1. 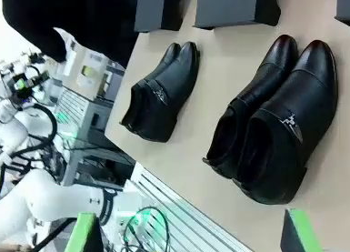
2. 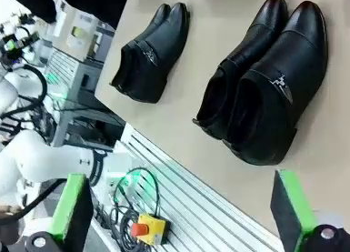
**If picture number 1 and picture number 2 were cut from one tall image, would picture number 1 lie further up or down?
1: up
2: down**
1: up

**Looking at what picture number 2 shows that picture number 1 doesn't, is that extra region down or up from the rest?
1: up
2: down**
2: down

